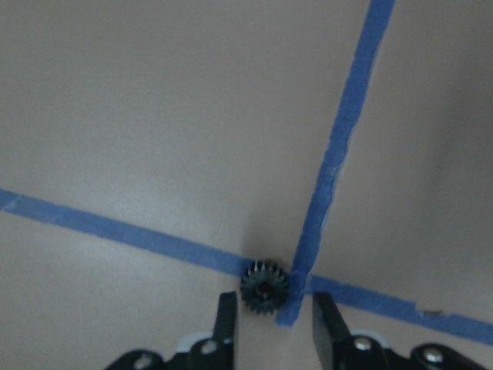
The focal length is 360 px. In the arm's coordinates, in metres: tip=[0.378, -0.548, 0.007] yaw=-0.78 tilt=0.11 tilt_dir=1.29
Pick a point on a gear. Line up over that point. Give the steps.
Gear: at (264, 288)
Going straight down, the gripper lands at: (274, 313)
Gap right in the picture: about -0.003 m
Gap up in the picture: about 0.012 m
Picture right, in the arm's axes = (cos(yaw), sin(yaw)) = (cos(-0.78), sin(-0.78)) = (0.711, -0.703)
Picture up, in the arm's axes = (-sin(yaw), cos(yaw)) = (0.703, 0.711)
Move = gap right * picture right + gap up * picture up = -0.003 * (0.711, -0.703) + 0.012 * (0.703, 0.711) = (0.006, 0.011) m
New position = tip + move = (0.378, -0.548) + (0.006, 0.011) = (0.384, -0.537) m
Length of the move = sqrt(0.006^2 + 0.011^2) = 0.013 m
Already lined up (within 0.02 m)? 0.013 < 0.02, so yes
